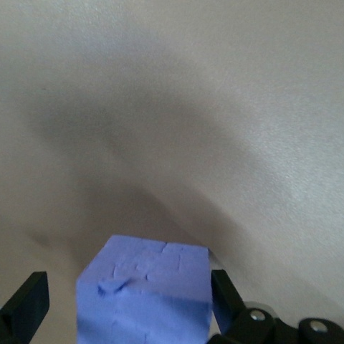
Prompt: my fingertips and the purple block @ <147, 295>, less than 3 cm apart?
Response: No.

